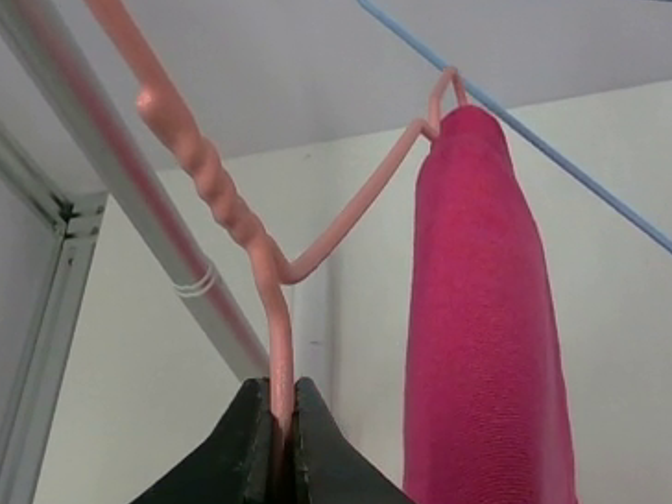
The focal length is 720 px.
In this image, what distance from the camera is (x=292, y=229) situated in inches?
27.18

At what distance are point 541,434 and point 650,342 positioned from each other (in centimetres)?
38.0

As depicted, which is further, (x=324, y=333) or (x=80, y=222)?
(x=80, y=222)

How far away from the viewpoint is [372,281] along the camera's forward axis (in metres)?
0.63

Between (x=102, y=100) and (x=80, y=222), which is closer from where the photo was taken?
(x=102, y=100)

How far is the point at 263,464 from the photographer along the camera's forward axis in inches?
3.83

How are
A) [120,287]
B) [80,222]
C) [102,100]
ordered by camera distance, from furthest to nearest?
[80,222] → [120,287] → [102,100]

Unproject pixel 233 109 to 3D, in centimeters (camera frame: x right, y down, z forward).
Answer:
(-10.2, -13.9, 71.5)

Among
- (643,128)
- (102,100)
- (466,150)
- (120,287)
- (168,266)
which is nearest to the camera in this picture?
(102,100)

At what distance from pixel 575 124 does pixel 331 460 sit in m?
0.63

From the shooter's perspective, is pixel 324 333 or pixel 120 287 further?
pixel 120 287

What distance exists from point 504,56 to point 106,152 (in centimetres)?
47.7

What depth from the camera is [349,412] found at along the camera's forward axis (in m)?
0.56

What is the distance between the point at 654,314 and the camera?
549 mm

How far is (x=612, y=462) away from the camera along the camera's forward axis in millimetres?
494

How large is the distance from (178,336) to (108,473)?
0.446 ft

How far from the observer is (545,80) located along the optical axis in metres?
0.68

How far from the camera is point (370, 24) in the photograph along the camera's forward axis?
25.00 inches

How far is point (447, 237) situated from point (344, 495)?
7.07 inches

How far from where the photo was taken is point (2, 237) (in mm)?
732

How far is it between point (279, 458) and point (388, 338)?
500mm

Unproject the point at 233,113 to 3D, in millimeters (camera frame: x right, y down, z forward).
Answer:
(-103, -136, 720)

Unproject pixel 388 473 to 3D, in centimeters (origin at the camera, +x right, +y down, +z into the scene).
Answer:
(3.9, 16.5, 52.9)
